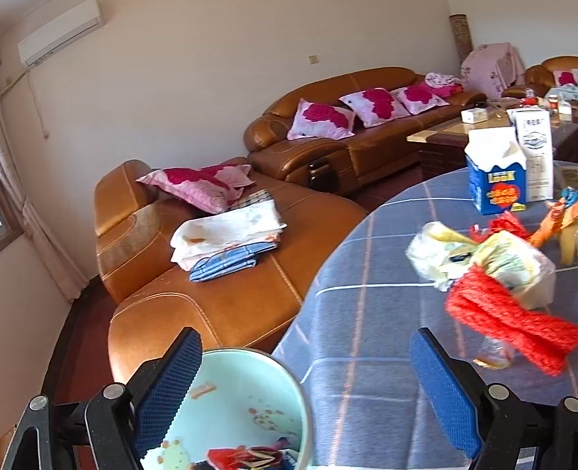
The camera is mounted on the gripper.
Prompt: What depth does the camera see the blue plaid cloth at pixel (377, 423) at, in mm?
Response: 161 millimetres, roughly.

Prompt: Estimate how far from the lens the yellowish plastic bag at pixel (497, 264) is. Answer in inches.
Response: About 7.7 inches from the camera.

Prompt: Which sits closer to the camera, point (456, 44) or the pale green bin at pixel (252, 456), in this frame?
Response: Closer: the pale green bin at pixel (252, 456)

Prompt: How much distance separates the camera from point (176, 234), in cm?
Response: Its depth is about 94.3 centimetres.

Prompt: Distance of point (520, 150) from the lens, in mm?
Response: Maybe 285 millimetres.

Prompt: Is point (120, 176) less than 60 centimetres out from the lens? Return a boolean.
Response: False

